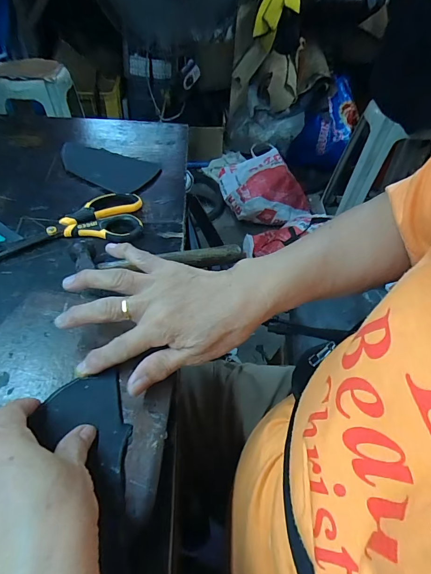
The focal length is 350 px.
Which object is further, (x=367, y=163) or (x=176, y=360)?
(x=367, y=163)

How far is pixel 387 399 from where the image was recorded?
183mm

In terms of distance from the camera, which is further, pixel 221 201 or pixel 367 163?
pixel 221 201

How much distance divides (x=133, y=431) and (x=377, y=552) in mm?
172

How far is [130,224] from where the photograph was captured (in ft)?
1.456

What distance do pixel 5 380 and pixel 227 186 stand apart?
152.0 cm

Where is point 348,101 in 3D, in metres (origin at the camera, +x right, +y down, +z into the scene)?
(0.671, -0.935, 1.768)

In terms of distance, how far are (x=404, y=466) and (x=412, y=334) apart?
65mm

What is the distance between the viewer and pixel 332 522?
0.189 m

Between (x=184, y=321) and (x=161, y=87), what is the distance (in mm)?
2016

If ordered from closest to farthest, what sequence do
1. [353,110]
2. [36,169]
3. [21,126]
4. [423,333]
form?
[423,333] < [36,169] < [21,126] < [353,110]

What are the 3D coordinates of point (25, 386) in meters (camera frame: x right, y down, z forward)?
(-0.154, 0.081, 0.281)

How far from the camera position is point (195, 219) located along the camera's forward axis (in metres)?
0.732

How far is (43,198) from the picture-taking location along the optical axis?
1.574 feet

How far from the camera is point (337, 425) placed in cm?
20.2

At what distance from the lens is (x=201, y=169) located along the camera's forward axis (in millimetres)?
1830

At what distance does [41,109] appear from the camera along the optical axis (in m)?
1.286

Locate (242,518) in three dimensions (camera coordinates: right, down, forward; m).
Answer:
(0.021, 0.187, 0.283)

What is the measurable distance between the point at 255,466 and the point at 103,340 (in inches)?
6.78

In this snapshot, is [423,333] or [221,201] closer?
[423,333]

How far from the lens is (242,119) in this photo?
179.0cm

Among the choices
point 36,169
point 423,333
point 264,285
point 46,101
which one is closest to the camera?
point 423,333

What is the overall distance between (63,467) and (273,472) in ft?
0.566
